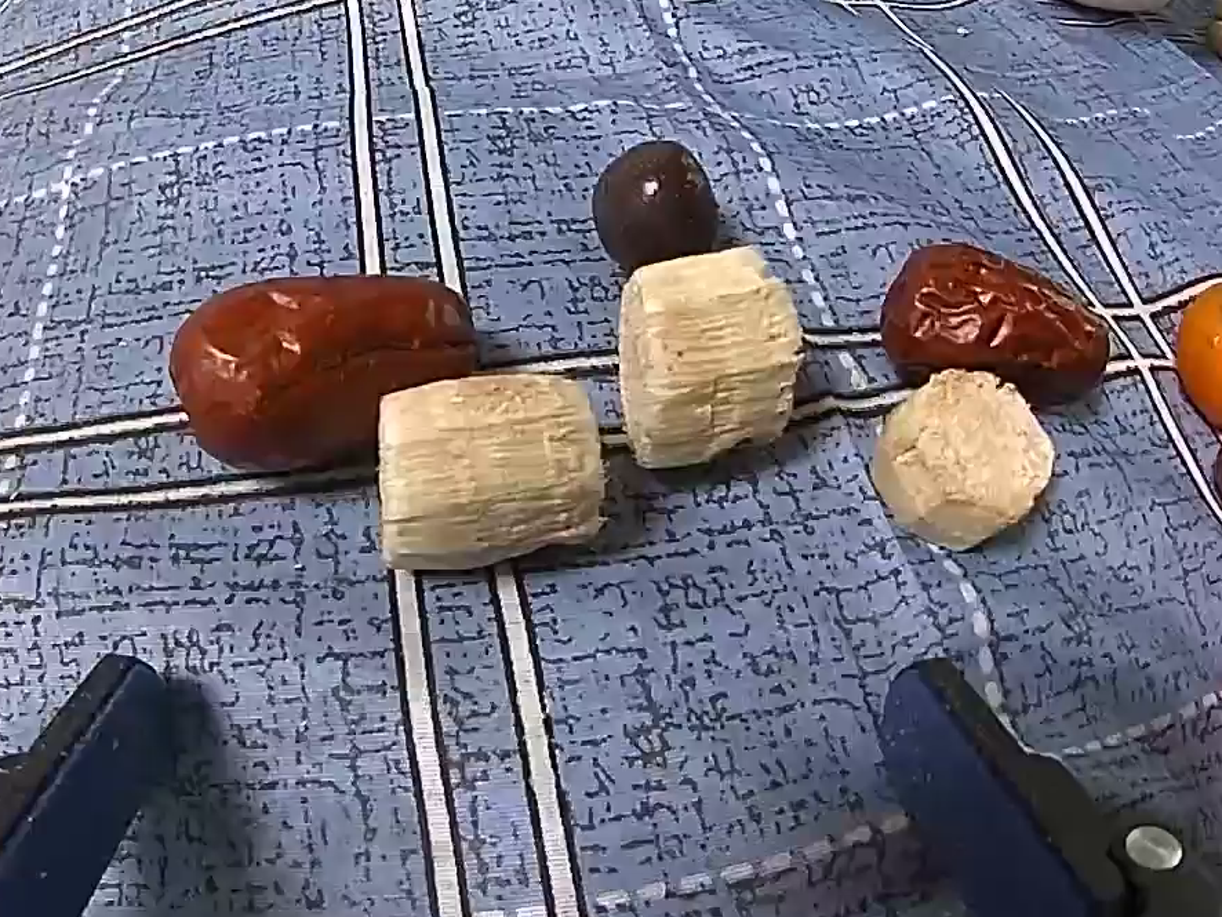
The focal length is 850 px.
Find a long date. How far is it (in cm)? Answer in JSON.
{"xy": [317, 364], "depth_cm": 12.0}
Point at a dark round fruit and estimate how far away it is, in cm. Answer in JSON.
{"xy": [655, 203], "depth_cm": 14.7}
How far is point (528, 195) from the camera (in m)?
0.170
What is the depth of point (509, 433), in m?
0.112
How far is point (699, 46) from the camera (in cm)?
20.6
